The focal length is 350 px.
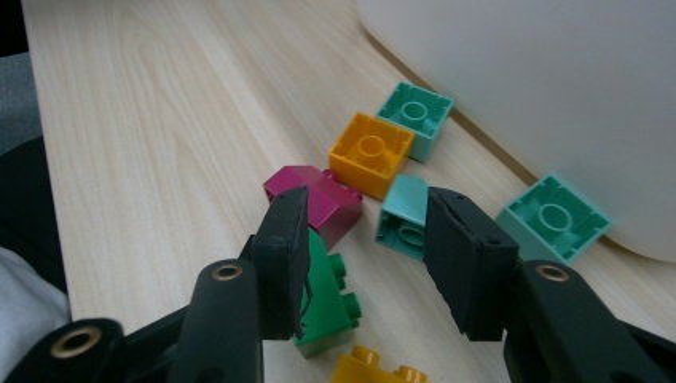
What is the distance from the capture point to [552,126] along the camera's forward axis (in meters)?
0.147

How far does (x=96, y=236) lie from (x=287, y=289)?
141mm

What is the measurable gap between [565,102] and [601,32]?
0.095 ft

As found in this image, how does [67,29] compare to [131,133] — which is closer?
[131,133]

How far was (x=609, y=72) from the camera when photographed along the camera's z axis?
0.117 meters

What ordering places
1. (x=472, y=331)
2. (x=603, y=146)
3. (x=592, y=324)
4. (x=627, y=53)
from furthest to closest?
1. (x=603, y=146)
2. (x=627, y=53)
3. (x=472, y=331)
4. (x=592, y=324)

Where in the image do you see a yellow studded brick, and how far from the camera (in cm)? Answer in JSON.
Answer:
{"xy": [375, 366], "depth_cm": 10.9}

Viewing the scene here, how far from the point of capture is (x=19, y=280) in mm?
191

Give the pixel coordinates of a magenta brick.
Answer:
(314, 198)

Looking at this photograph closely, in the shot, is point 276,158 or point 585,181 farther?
point 276,158

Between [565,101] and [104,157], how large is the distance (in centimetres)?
22.8

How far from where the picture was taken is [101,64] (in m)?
0.236

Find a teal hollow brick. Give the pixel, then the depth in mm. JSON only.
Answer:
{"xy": [415, 115], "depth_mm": 185}

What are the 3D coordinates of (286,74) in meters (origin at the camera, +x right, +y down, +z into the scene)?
(-0.034, -0.077, 0.228)

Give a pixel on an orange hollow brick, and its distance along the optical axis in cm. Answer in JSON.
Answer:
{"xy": [370, 150], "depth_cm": 17.2}

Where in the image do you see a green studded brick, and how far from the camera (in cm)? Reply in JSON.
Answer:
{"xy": [327, 304], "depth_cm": 11.8}

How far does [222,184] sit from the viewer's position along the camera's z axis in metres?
0.182

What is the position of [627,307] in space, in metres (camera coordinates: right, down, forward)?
(0.123, 0.049, 0.146)

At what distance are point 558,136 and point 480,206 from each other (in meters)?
0.046

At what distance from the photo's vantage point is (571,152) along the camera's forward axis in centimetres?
14.5

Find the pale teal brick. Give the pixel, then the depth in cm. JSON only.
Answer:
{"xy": [404, 216], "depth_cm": 13.5}

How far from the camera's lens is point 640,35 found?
10.5cm

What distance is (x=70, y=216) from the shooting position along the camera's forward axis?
0.566 ft
